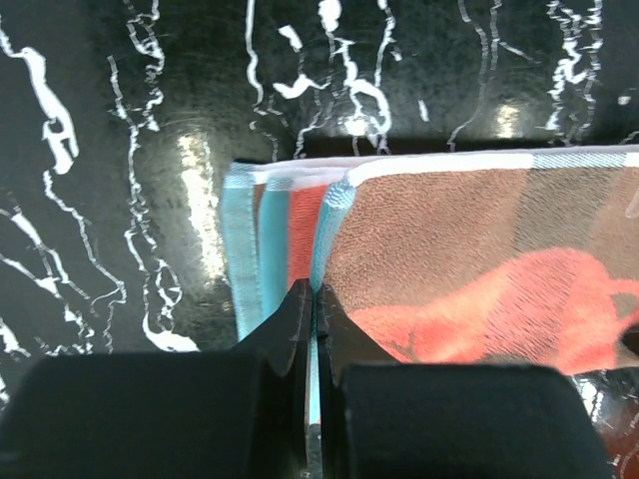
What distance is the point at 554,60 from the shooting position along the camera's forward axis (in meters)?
0.182

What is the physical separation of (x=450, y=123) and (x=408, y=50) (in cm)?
3.9

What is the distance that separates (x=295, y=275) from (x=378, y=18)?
123 mm

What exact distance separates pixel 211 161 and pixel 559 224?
17.9cm

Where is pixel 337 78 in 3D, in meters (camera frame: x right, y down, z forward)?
(0.008, -0.075, 0.176)

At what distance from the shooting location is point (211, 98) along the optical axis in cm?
17.4

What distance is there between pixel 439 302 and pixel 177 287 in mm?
140

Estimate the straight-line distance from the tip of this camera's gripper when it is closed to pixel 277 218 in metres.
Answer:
0.051

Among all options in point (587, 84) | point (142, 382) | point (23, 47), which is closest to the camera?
point (142, 382)

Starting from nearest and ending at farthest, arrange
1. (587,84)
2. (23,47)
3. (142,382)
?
(142,382) → (23,47) → (587,84)

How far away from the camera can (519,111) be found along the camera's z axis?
7.41 inches

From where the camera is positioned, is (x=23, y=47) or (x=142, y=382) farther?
(x=23, y=47)

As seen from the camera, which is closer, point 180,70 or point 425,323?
point 180,70

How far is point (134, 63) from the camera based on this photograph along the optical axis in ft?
0.544

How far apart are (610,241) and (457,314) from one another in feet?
0.297

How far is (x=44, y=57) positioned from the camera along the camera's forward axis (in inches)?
6.37

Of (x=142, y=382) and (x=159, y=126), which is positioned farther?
(x=159, y=126)

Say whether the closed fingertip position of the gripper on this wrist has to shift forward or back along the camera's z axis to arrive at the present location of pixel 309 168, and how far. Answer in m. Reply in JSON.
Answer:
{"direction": "forward", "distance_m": 0.028}

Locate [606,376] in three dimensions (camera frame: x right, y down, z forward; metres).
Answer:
(0.192, 0.090, 0.259)

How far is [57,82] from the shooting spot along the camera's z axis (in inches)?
6.52

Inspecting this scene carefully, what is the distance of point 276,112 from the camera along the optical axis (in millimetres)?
178

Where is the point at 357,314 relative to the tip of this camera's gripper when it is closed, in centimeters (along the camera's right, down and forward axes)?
(2.1, 1.8, 5.6)

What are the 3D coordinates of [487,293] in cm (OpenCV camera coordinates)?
(9.1, 2.8, 21.1)

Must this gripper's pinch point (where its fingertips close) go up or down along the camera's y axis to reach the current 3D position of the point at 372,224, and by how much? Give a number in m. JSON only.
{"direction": "up", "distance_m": 0.029}

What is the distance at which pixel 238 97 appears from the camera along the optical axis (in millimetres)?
175

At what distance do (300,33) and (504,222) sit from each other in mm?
133

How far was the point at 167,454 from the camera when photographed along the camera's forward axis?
0.029 meters
